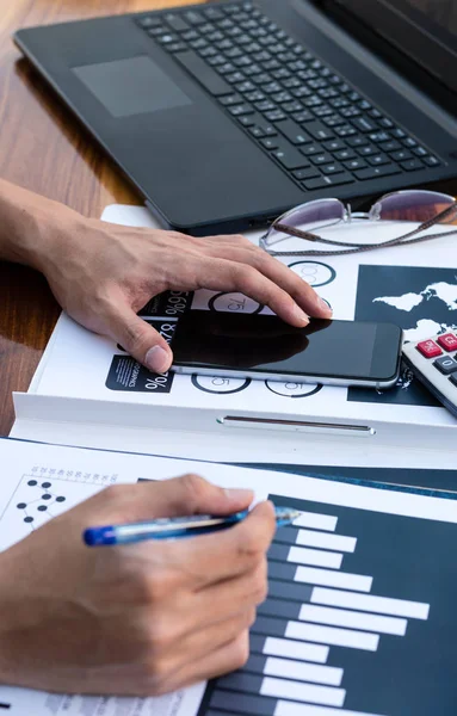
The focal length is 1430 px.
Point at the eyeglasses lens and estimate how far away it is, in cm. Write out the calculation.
Position in the image: (307, 220)
Endpoints: (267, 235), (343, 205)
Size in the image = sqrt((343 - 267)^2 + (235 - 205)^2) = 82 px
Actual size: about 5.9 cm
Distance = focal length * actual size / size in the image = 1430 * 5.9 / 82 = 102.9 cm
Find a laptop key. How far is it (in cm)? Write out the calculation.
Position in the image: (203, 73)
Endpoints: (177, 53), (230, 93)
Size in the image = sqrt((230 - 177)^2 + (93 - 53)^2) = 66 px
Actual size: about 5.7 cm
Distance = focal length * actual size / size in the image = 1430 * 5.7 / 66 = 123.5 cm
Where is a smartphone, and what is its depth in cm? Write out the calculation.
Position in the image: (286, 349)
Endpoints: (172, 341), (399, 358)
Size in the image = sqrt((399 - 172)^2 + (358 - 341)^2) = 228 px
Actual size: about 14.4 cm
Distance = focal length * actual size / size in the image = 1430 * 14.4 / 228 = 90.3 cm
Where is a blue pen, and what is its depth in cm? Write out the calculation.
Position in the image: (175, 526)
Endpoints: (82, 538), (300, 512)
Size in the image = sqrt((300 - 82)^2 + (538 - 512)^2) = 220 px
Actual size: about 10.7 cm
Distance = focal length * actual size / size in the image = 1430 * 10.7 / 220 = 69.5 cm
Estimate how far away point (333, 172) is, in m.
1.064
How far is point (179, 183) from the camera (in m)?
1.056
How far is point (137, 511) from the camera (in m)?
0.728
